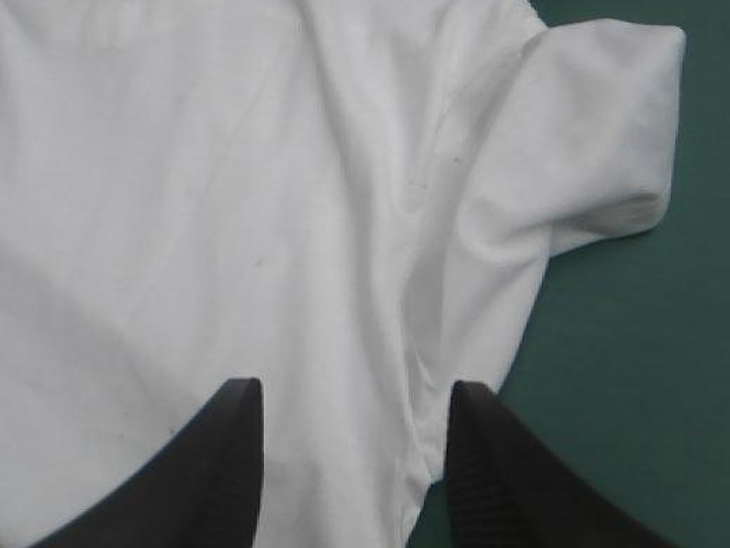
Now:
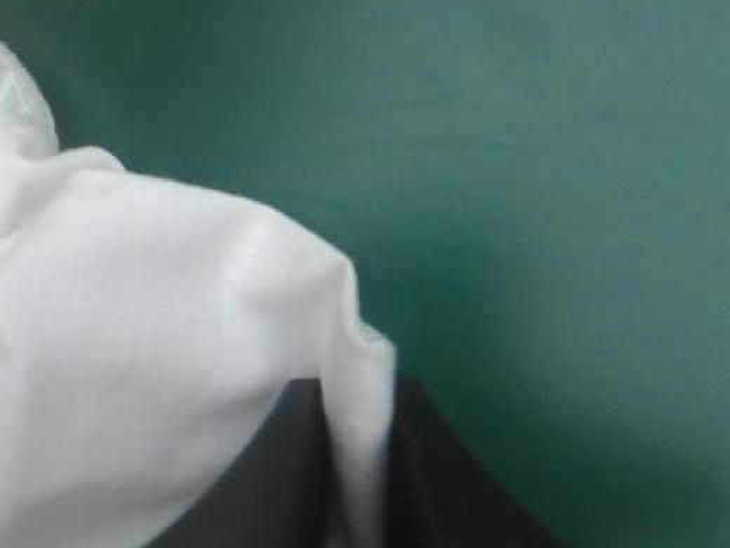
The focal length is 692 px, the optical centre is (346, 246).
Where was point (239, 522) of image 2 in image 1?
on the gripper
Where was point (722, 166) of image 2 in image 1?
out of view
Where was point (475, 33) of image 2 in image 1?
[715, 24]
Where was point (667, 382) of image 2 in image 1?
out of view
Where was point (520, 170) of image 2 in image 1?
out of view
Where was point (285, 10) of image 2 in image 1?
[631, 7]
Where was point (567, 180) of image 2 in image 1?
out of view
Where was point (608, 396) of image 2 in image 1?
out of view
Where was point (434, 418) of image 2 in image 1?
on the gripper
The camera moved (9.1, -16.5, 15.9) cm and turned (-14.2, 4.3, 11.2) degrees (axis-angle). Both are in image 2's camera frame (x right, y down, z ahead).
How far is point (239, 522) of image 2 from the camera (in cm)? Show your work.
In image 1: it moves with the camera, so can't triangulate
Estimated depth ≈ 7.6 cm
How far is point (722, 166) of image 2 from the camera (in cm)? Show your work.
In image 1: out of view, so can't triangulate
Estimated depth ≈ 12.5 cm
